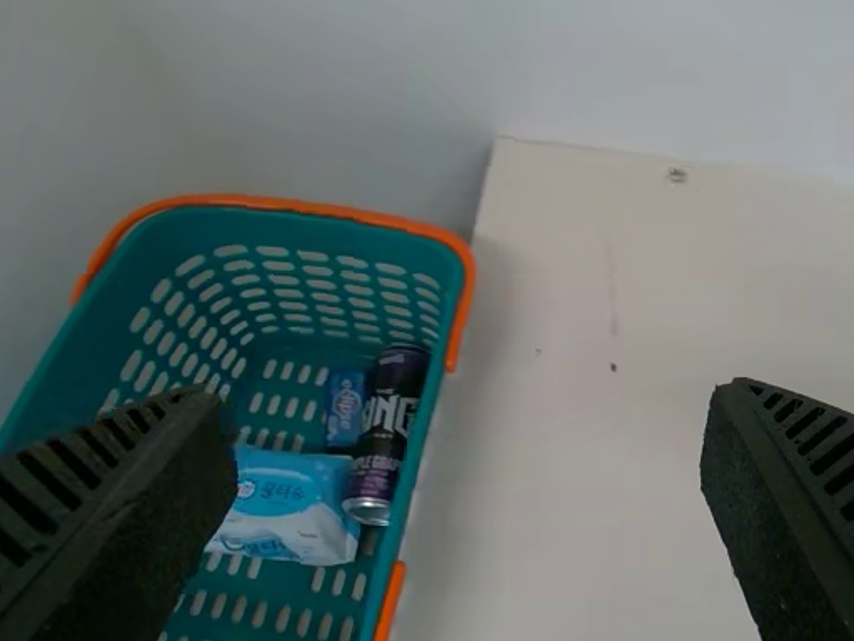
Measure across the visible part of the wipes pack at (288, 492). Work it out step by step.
Real size ≈ 8.6 cm
Endpoints: (280, 557), (294, 453)
Size in pixels = √((294 - 280)² + (557 - 453)²) = 105 px
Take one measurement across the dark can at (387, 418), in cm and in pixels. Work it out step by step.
Real size ≈ 15.8 cm
Endpoints: (362, 521), (406, 345)
Size in pixels = √((406 - 362)² + (521 - 345)²) = 181 px
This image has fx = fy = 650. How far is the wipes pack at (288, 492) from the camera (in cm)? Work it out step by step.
Depth = focal length × real size / size in pixels = 650 × 8.6 / 105 = 53.2 cm
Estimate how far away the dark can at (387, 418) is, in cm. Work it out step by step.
Depth = focal length × real size / size in pixels = 650 × 15.8 / 181 = 56.7 cm
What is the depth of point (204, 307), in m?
0.56
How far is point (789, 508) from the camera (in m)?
0.08
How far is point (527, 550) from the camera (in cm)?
43.0
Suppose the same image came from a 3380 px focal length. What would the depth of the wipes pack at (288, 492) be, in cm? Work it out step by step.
Depth = focal length × real size / size in pixels = 3380 × 8.6 / 105 = 276.8 cm
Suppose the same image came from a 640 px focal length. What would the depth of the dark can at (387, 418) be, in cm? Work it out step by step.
Depth = focal length × real size / size in pixels = 640 × 15.8 / 181 = 55.9 cm
